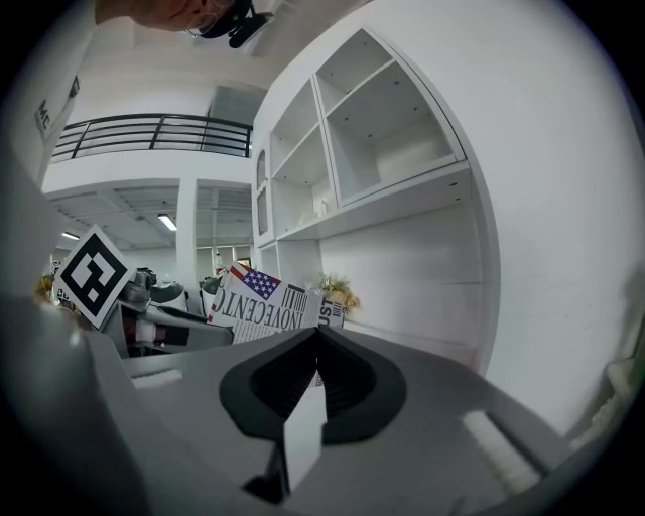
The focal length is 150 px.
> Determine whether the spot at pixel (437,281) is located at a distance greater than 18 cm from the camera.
Yes
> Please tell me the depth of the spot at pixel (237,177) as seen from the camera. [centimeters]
183.0 cm
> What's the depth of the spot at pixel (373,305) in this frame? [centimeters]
60.3 cm
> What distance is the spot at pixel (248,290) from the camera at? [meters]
0.196 m
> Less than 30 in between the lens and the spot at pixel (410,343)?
Yes
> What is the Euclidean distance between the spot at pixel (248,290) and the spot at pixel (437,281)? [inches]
20.2 in
